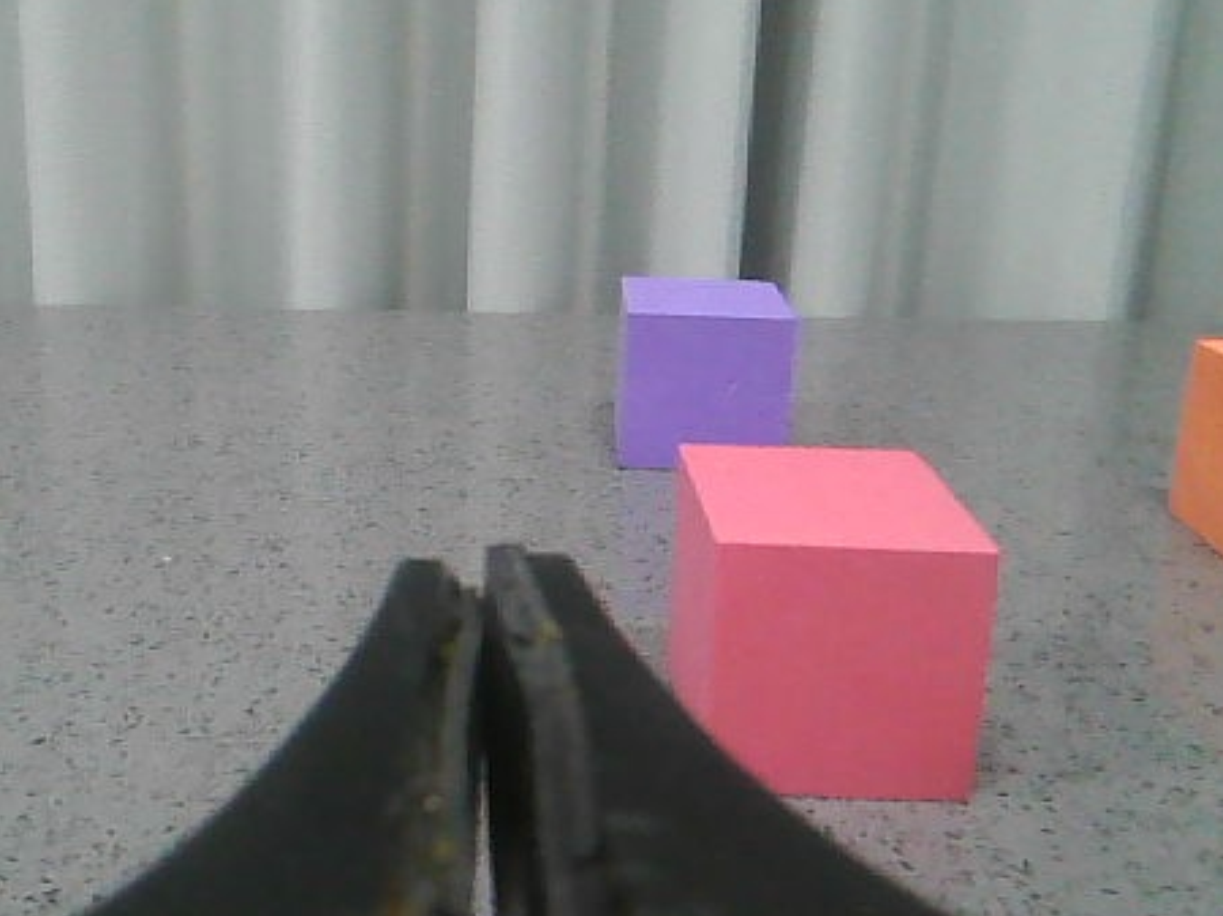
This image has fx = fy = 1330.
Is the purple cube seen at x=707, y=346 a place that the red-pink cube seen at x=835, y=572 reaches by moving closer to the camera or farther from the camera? Farther
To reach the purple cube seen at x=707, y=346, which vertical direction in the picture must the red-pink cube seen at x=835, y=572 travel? Up
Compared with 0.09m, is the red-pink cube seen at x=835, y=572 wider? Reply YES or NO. NO
